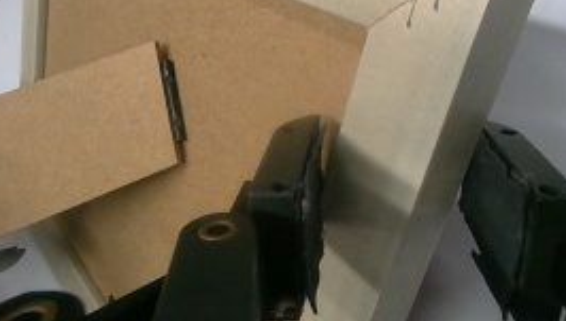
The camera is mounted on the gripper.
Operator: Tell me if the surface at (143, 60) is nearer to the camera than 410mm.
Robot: yes
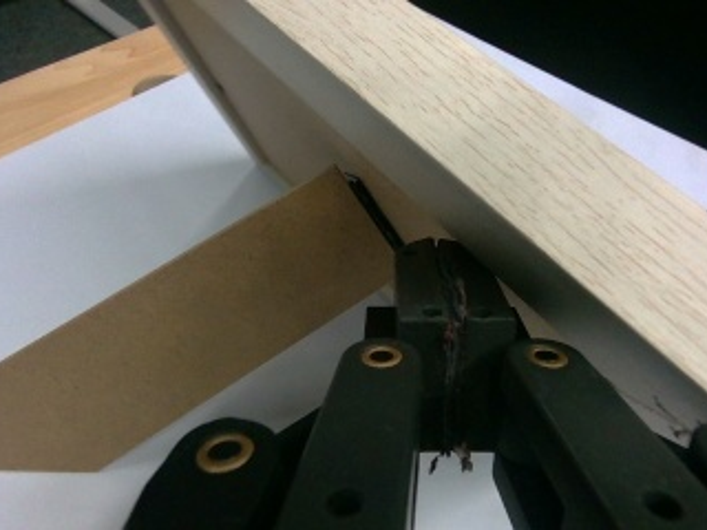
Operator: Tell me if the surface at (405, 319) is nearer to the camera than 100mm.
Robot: yes
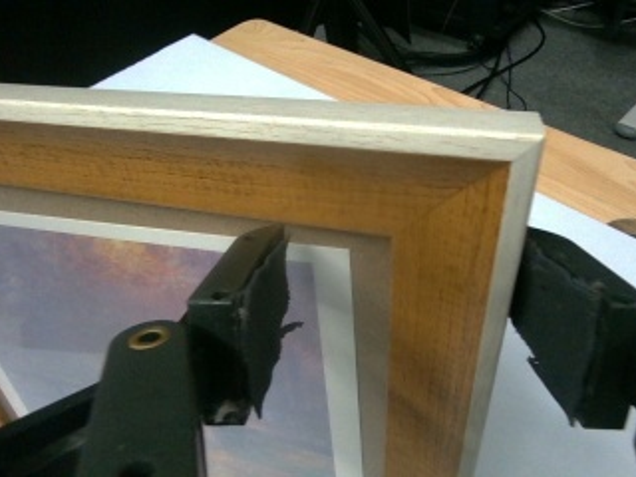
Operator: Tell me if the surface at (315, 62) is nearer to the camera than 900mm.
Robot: yes
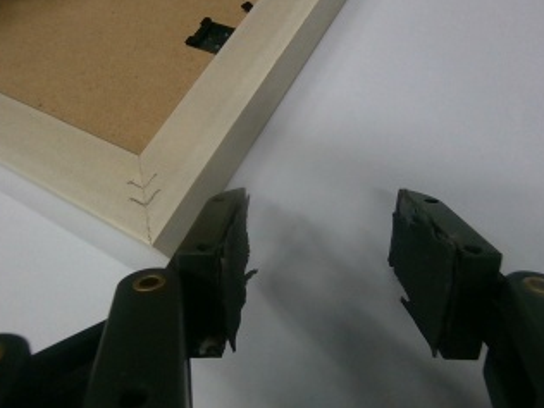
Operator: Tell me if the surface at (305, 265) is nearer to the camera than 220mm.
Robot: yes
